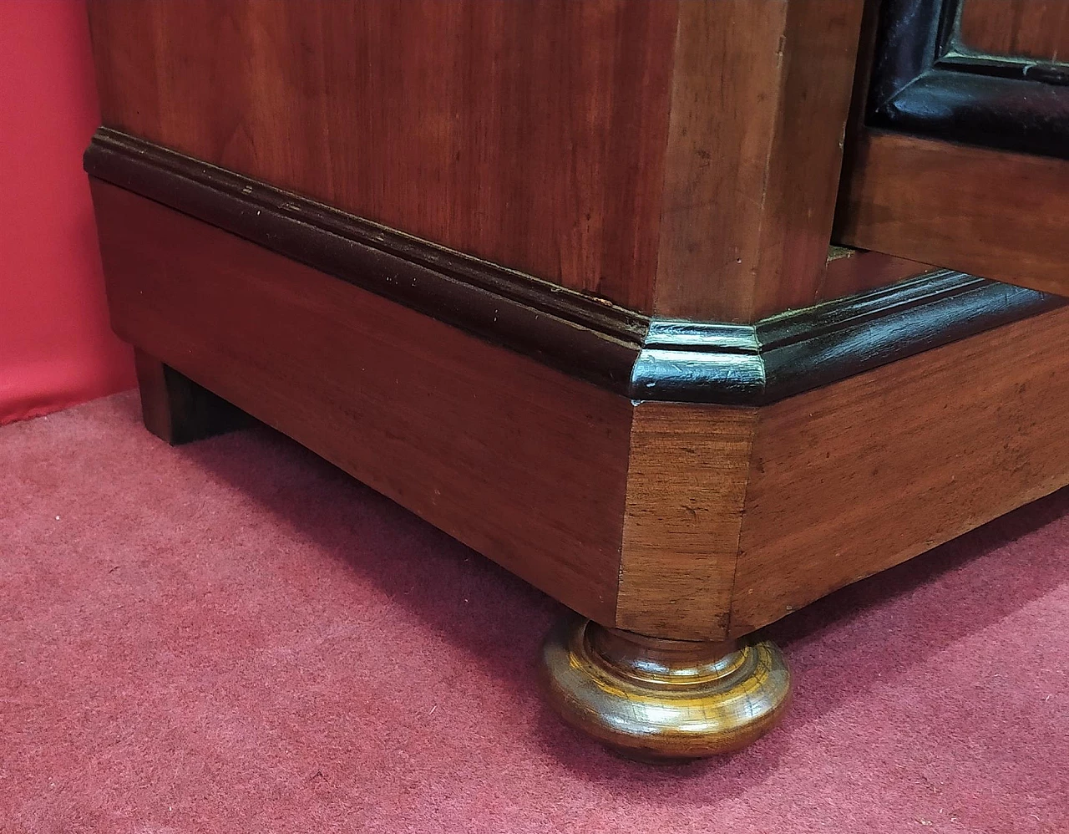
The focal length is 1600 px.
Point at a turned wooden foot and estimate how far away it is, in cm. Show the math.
Location: (661, 691)
Endpoints: (542, 673), (786, 706)
Size in the image = sqrt((786 - 542)**2 + (706 - 673)**2) = 246 px
Physical size ~ 11.0 cm
Depth = focal length * physical size / size in the image = 1600 * 11.0 / 246 = 71.5 cm
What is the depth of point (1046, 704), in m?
0.791
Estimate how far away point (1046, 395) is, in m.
0.792
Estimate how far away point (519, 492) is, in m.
0.715
